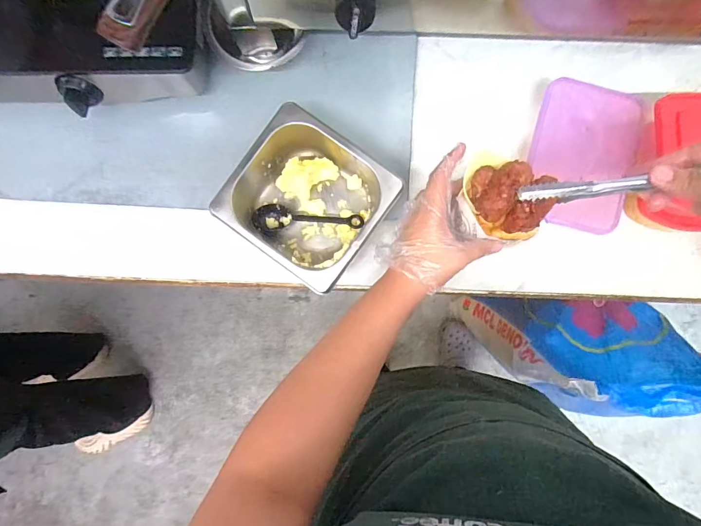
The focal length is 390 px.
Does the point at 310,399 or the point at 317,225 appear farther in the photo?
the point at 317,225

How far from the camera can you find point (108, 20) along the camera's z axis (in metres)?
0.267

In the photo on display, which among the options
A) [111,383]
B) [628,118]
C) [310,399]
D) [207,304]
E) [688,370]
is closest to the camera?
[310,399]

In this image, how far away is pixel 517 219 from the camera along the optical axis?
37.3 cm

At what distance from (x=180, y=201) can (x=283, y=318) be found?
0.791 meters

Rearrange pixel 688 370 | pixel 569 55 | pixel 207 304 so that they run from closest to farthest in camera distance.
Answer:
1. pixel 569 55
2. pixel 688 370
3. pixel 207 304

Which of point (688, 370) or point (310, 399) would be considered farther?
point (688, 370)

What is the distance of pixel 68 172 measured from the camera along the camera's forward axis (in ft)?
1.762

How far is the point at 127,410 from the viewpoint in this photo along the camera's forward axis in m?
1.214

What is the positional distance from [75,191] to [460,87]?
53.6 centimetres

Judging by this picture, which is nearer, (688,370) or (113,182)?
(113,182)

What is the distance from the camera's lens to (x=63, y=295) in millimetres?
1425

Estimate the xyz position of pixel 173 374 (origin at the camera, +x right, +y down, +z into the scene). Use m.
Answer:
(-0.571, 0.360, 1.250)

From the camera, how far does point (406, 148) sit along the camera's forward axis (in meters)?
0.503

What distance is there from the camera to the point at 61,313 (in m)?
1.447

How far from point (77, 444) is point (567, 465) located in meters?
1.375

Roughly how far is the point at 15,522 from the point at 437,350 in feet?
4.926

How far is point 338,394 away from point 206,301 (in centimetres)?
112.9

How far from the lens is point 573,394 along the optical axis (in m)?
0.666

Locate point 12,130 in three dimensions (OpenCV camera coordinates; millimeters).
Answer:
(-471, -184, 539)

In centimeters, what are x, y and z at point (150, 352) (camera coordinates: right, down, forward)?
(-65.8, 29.3, 127.0)

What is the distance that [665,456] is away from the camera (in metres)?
1.163

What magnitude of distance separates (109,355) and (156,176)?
3.289 ft
